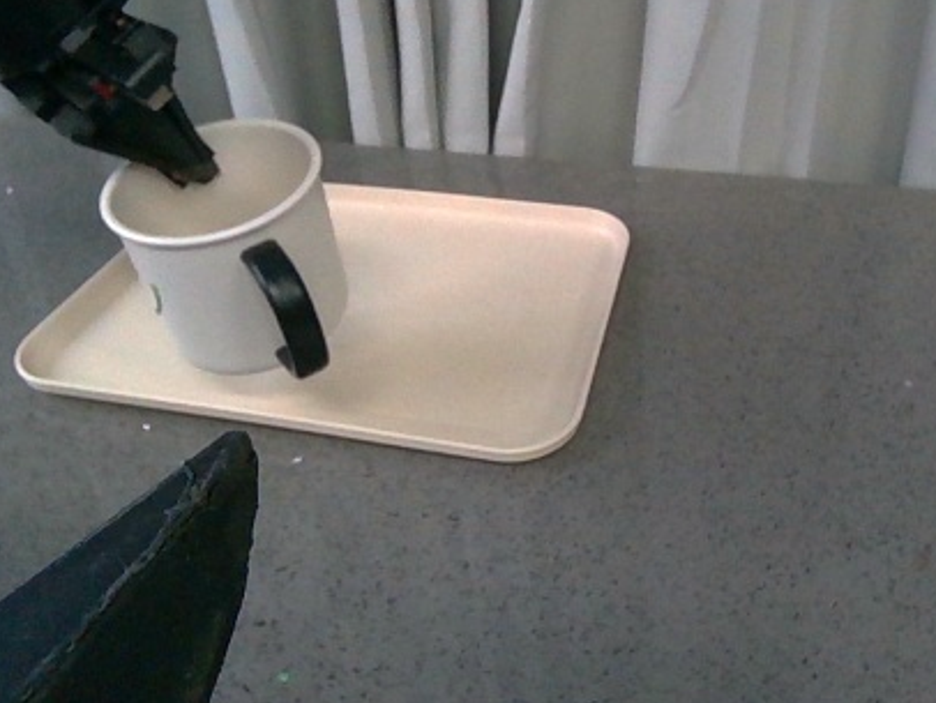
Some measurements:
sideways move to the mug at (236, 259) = left by 15.5 centimeters
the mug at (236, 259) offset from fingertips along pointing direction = 27.7 centimeters
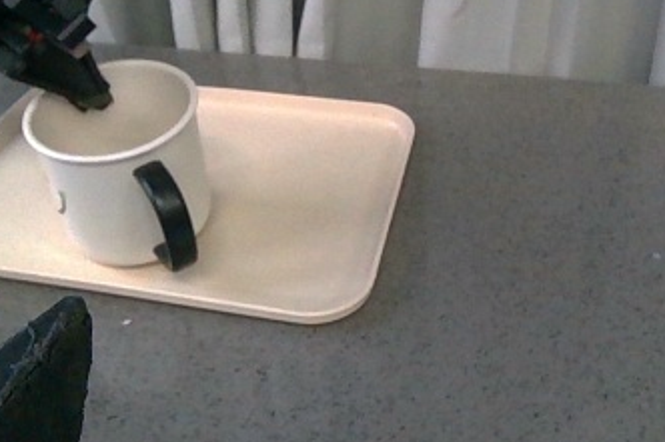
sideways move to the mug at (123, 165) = left by 13.0 centimeters
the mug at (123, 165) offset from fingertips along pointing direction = 27.7 centimeters
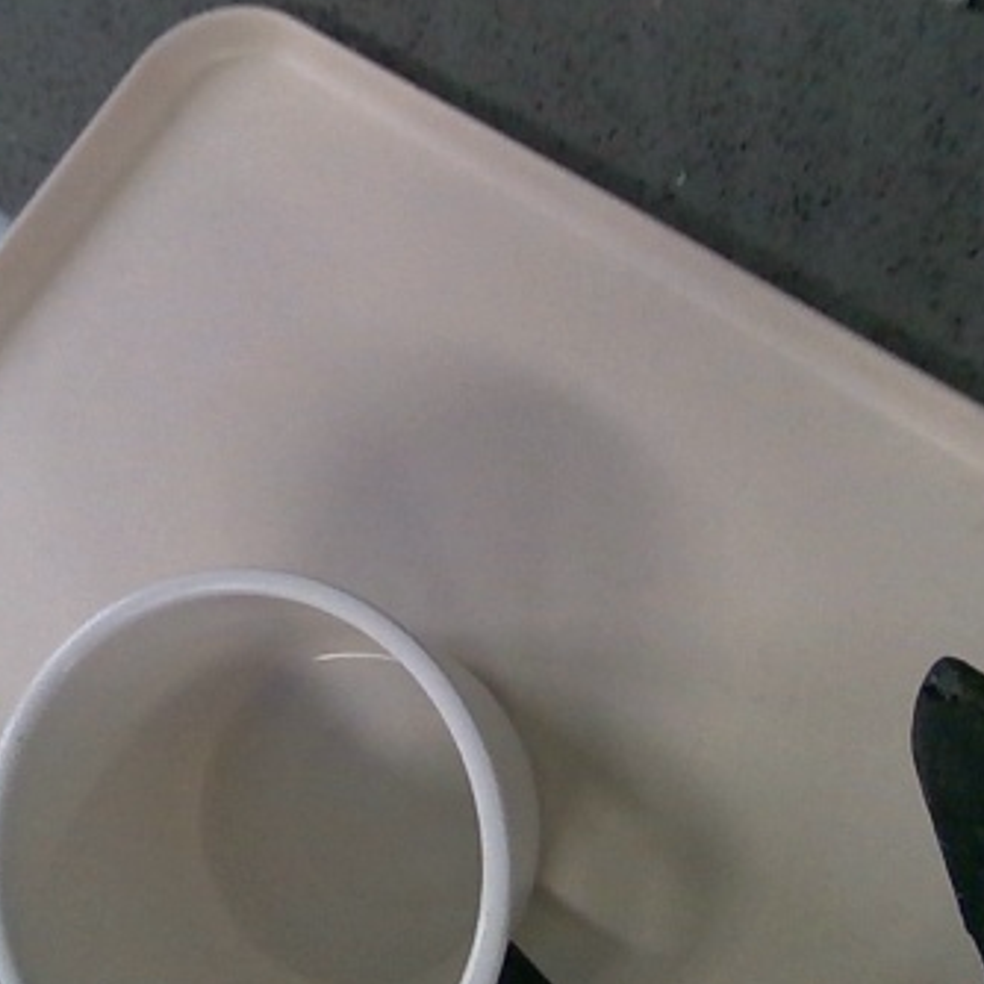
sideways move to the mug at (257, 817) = left by 2.6 centimeters
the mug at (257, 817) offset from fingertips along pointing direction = 11.9 centimeters
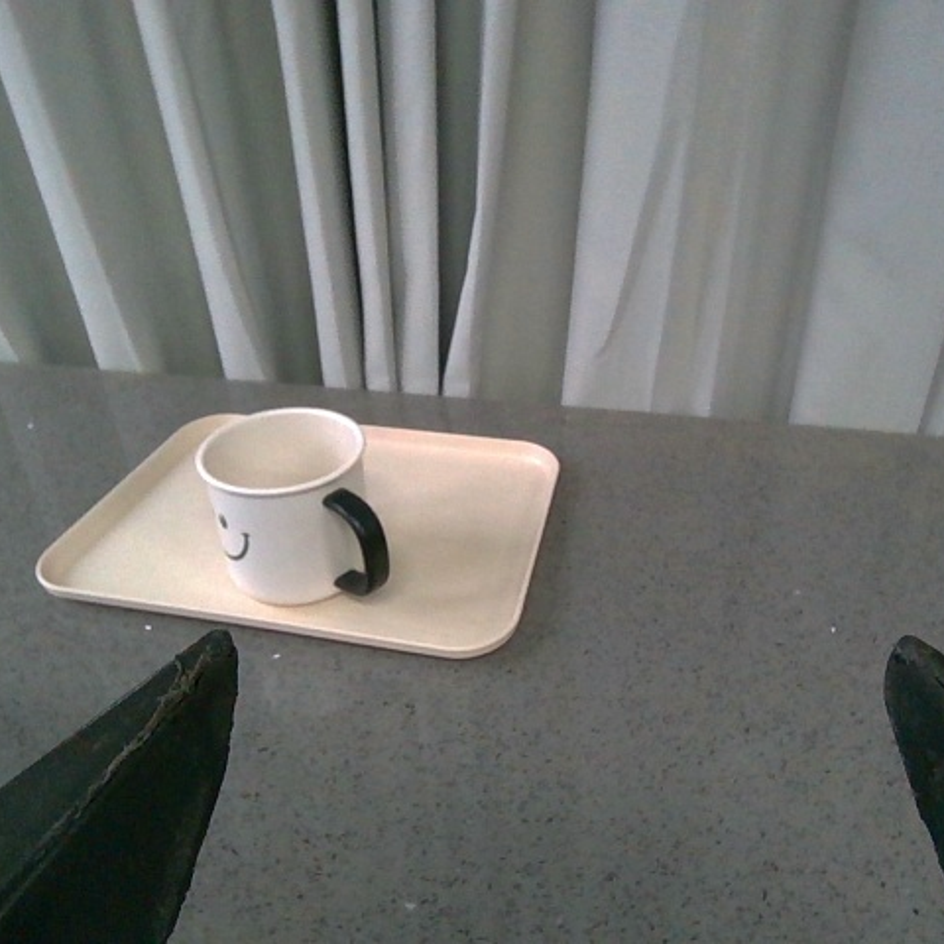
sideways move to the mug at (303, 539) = left by 11.6 centimeters
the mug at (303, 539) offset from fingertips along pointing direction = 28.1 centimeters
